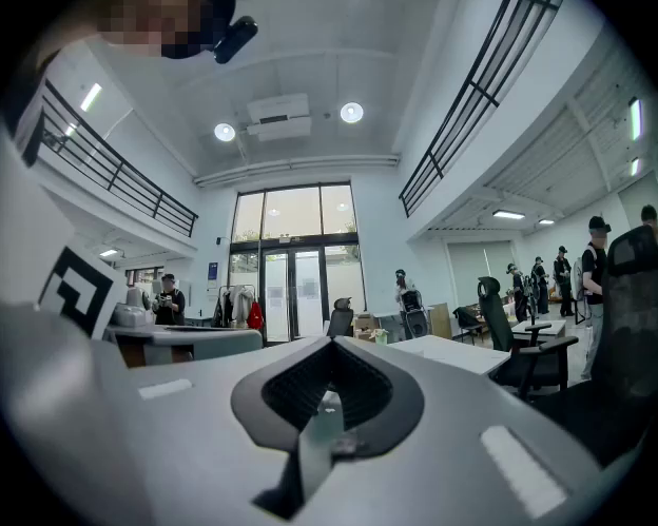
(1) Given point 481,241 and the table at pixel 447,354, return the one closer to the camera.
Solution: the table at pixel 447,354
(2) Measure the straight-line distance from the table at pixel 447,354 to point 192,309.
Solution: 5.14 m
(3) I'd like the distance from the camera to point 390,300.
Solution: 3.41 m
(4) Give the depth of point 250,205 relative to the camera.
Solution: 4.39 m
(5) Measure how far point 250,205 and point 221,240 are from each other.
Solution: 1.38 m
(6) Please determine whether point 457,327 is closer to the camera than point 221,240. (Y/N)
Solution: Y
